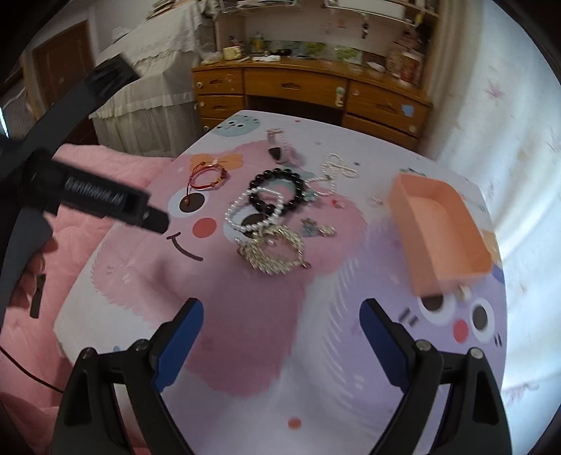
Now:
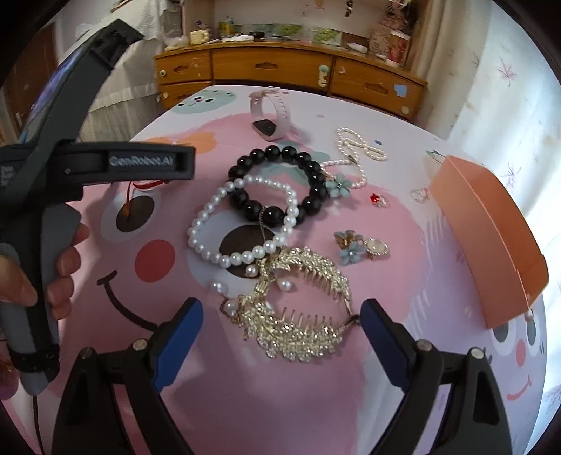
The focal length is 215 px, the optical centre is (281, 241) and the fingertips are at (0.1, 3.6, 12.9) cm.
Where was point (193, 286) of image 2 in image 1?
[224, 240]
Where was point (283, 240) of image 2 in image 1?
[272, 220]
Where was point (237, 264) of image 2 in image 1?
[249, 230]
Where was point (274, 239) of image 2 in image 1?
[268, 219]
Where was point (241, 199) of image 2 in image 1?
[254, 199]
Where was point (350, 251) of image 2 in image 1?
[309, 230]
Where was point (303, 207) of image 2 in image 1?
[287, 205]
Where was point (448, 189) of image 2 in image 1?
[395, 197]
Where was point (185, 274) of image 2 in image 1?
[221, 234]
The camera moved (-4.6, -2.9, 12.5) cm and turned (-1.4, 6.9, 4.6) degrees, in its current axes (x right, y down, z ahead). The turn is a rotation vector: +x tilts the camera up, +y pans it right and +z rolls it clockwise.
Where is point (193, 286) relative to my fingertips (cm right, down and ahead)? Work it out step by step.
Same point in image 1: (224, 240)
Lens distortion: small
With the camera's turn undone = (224, 240) rotated by (1.4, -6.9, -4.6) degrees = (195, 240)
Parallax in y = 240 - 286 = -46 px
Pixels from centre = 240 - 241 = -1 px
Depth = (focal length × move down - pixels from centre × move ahead) / parallax = (215 × (-2.9) - (-1) × 12.5) / (-46) = (-623.5 - (-12.5)) / (-46) = -611 / (-46) = 13.3 cm
Right of the camera ≈ -5.9 cm
Down from the camera ≈ 3.1 cm
Offset = (right, down, depth) - fingertips = (-5.9, 3.1, 13.3) - (0.1, 3.6, 12.9) = (-6.0, -0.5, 0.4) cm
Is that point where the fingertips would close? no
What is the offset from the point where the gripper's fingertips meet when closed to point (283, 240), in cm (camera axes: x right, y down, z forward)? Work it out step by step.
Same point in image 1: (272, 220)
Lens distortion: small
With the camera's turn undone = (272, 220) rotated by (1.4, -6.9, -4.6) degrees = (244, 216)
Parallax in x = 244 - 283 = -39 px
Pixels from centre = 244 - 281 = -37 px
Depth = (focal length × move right - pixels from centre × move ahead) / parallax = (215 × (-4.6) - (-37) × 12.5) / (-39) = (-989 - (-462.5)) / (-39) = -526.5 / (-39) = 13.5 cm
Right of the camera = (x - centre x) × depth / focal length = (283 - 281) × 13.5 / 215 = 0.1 cm
Down from the camera = (y - centre y) × depth / focal length = (240 - 241) × 13.5 / 215 = -0.1 cm
Offset = (right, down, depth) - fingertips = (0.1, -0.1, 13.5) - (0.1, 3.6, 12.9) = (0.0, -3.7, 0.6) cm
Is that point where the fingertips would close? no
